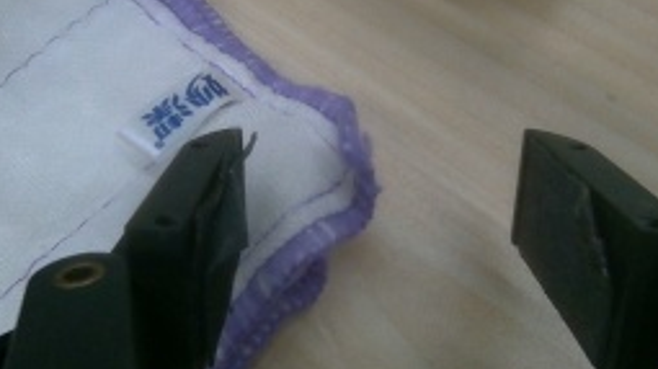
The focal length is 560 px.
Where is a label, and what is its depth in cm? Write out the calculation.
Location: (171, 117)
Opposite edges: (140, 145), (223, 75)
Size in the image = √((223 - 140)² + (145 - 75)²) = 109 px
Real size ≈ 2.6 cm
Depth = focal length · real size / size in the image = 560 · 2.6 / 109 = 13.4 cm
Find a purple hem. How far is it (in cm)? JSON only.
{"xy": [295, 269], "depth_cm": 10.8}
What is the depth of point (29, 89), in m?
0.139
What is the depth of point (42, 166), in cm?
13.2
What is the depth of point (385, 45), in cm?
14.7
